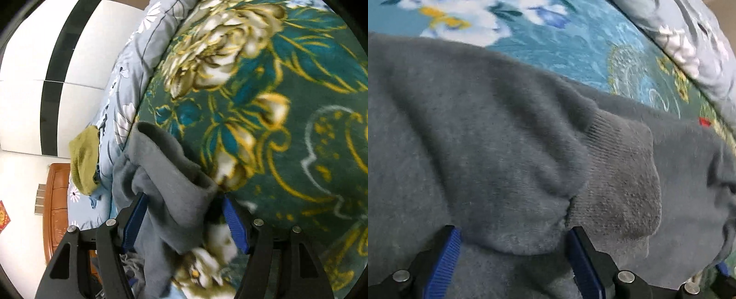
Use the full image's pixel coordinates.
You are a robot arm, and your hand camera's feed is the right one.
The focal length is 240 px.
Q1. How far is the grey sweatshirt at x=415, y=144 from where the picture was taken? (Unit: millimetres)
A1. About 98 millimetres.

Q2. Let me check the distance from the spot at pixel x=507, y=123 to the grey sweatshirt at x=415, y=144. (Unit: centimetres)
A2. About 4.6 centimetres.

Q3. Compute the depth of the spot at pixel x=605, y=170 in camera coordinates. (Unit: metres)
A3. About 0.129 metres.

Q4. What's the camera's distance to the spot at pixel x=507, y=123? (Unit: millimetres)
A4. About 113 millimetres.

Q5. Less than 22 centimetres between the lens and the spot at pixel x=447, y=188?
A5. Yes.

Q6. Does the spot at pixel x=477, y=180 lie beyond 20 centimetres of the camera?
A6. No.

